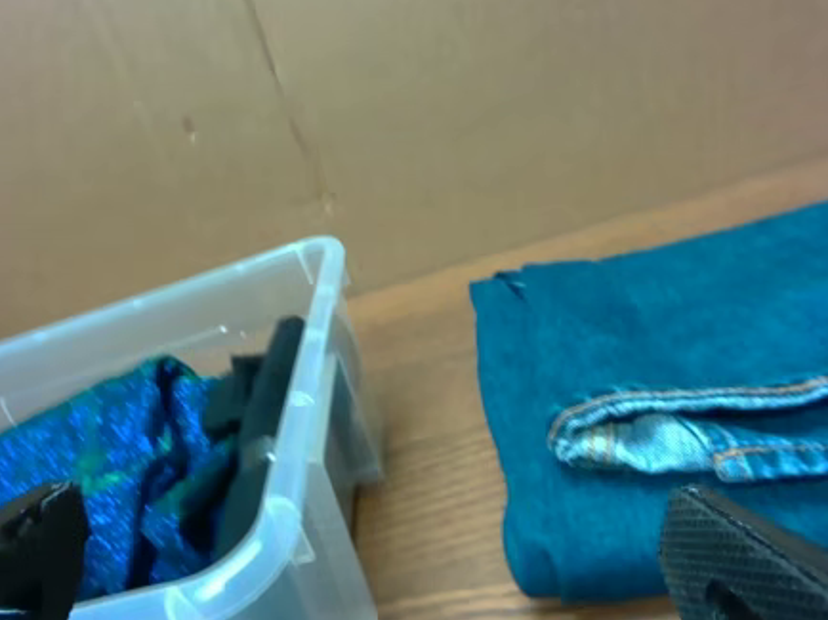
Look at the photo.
the jeans seen at column 752, row 359 left-right relation to gripper = right
remaining gripper advance to the jeans seen at column 752, row 359 = 186 millimeters
